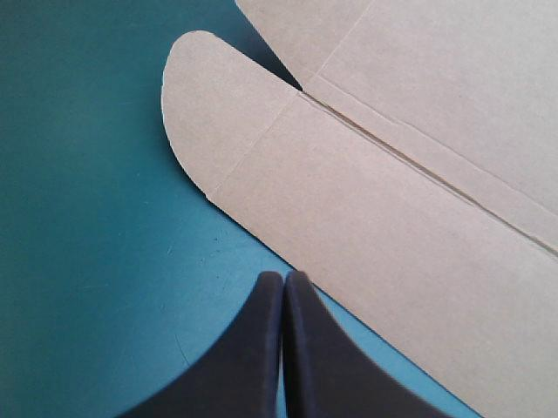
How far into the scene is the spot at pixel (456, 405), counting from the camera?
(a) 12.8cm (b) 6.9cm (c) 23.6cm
(c)
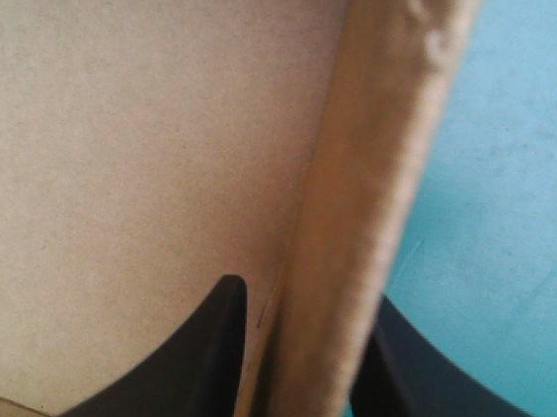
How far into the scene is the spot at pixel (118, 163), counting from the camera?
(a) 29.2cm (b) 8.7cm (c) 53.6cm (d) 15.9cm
(d)
